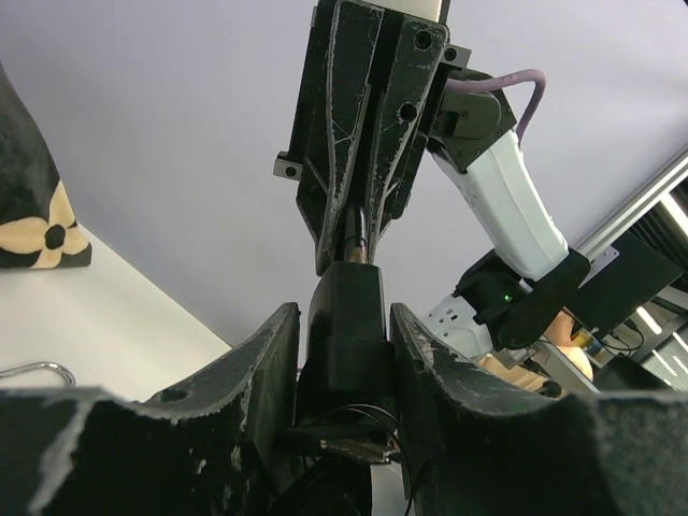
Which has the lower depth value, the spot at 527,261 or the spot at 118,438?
the spot at 118,438
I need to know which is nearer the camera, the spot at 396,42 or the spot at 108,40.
the spot at 396,42
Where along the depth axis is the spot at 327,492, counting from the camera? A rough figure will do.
9 centimetres
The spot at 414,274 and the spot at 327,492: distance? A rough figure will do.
68 centimetres
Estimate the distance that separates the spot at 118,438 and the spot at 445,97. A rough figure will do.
29 centimetres
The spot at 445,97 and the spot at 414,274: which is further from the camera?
the spot at 414,274
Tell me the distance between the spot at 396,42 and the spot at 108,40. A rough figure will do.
64 centimetres
